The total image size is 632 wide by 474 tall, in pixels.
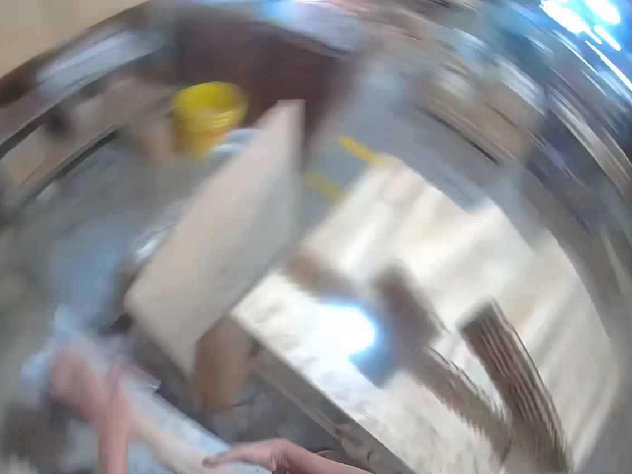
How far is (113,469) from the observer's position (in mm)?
334

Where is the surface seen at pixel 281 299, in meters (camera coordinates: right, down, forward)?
(-0.072, 0.130, 0.706)

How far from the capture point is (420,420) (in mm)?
661

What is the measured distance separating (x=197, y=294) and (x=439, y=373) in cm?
55.6

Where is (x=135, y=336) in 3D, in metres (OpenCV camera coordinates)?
(-0.368, 0.201, 0.613)

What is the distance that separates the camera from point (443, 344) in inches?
27.23

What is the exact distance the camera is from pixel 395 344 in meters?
0.700

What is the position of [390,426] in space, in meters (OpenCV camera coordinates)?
(0.180, 0.394, 0.649)

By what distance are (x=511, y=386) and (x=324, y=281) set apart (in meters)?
0.510

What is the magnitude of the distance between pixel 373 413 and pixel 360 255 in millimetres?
344

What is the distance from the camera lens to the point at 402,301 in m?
0.710

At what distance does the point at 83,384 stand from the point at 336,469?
16.39 inches

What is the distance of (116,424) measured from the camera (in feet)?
1.207

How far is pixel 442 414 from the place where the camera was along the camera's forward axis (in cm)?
68.0

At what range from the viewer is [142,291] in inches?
21.72

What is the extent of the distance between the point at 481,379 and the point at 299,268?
49.2 cm

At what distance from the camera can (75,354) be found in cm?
42.8
